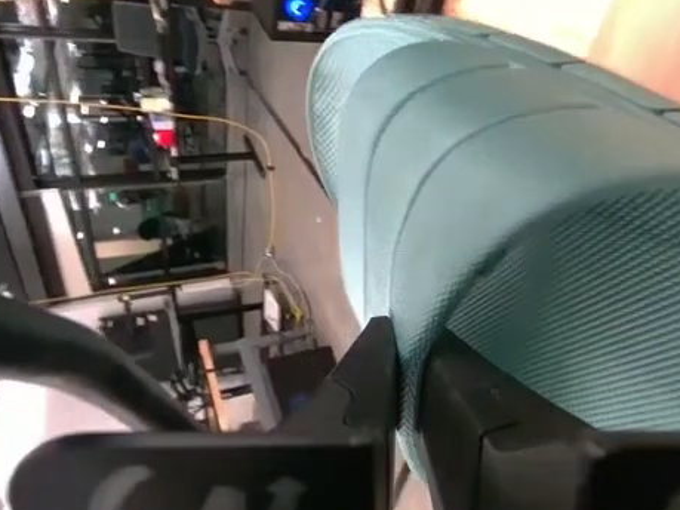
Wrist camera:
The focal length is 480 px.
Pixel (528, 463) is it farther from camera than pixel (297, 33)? No
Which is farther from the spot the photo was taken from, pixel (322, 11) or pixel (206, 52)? Pixel (206, 52)
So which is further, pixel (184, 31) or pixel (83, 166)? Pixel (83, 166)
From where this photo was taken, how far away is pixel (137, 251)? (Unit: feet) Around 16.7ft
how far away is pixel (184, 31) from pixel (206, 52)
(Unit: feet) Around 1.0ft
